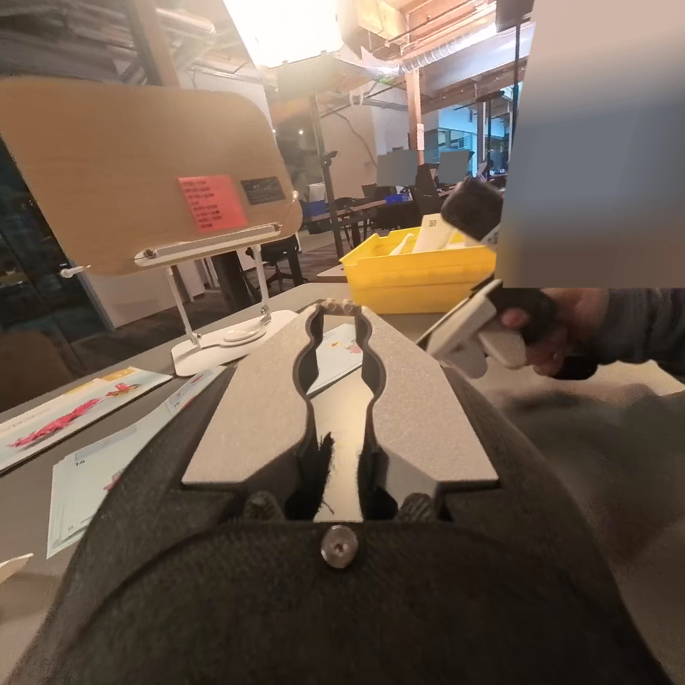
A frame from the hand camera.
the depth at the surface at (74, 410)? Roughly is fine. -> Around 38 centimetres.
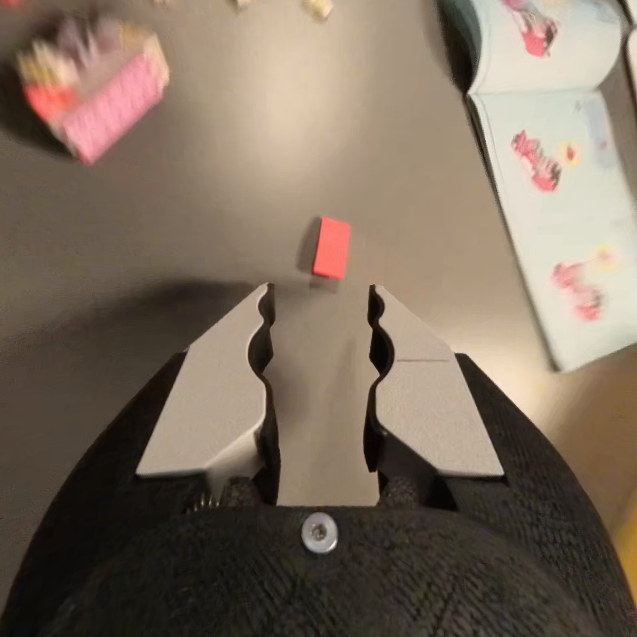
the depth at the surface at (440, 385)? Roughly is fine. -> Around 8 centimetres.
